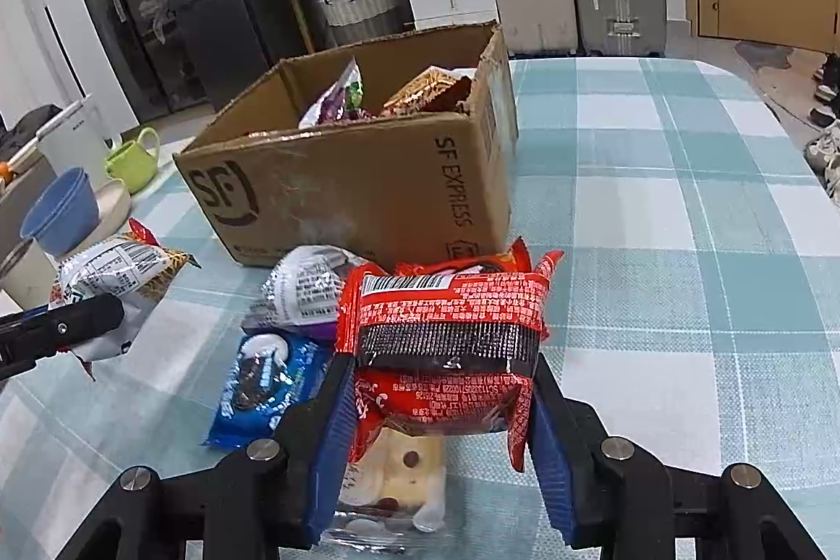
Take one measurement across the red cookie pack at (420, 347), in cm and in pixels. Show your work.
True size ≈ 5.1 cm
Edges: (337, 343), (537, 355)
Apparent size = sqrt((537 - 337)^2 + (355 - 343)^2) = 200 px
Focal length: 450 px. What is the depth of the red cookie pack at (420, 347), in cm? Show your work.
Depth = focal length * true size / apparent size = 450 * 5.1 / 200 = 11.5 cm
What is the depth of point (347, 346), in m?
0.113
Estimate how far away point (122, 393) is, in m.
0.257
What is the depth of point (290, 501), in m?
0.064
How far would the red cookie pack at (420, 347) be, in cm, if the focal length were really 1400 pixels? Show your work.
Depth = focal length * true size / apparent size = 1400 * 5.1 / 200 = 35.7 cm
